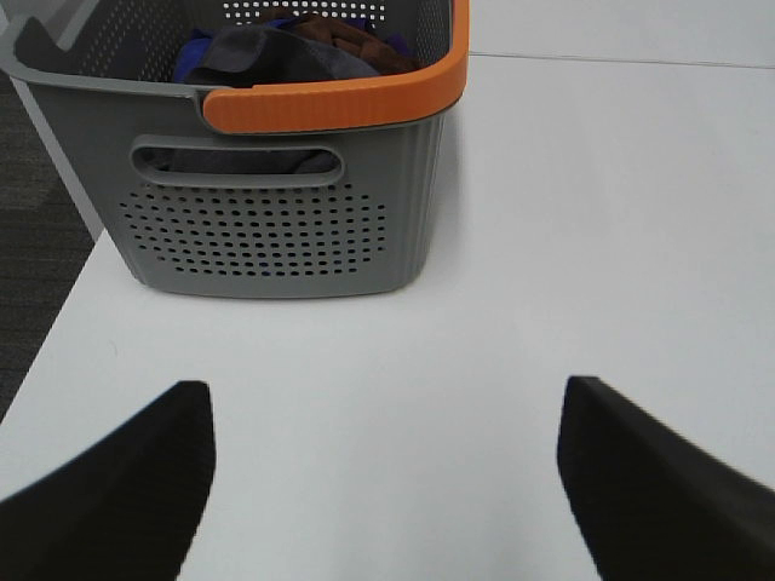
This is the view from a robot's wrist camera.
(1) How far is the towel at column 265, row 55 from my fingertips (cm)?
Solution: 43.8 cm
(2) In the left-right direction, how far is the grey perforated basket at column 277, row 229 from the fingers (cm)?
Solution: Left: 6.6 cm
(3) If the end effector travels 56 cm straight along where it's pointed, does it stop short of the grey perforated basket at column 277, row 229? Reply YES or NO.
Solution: NO
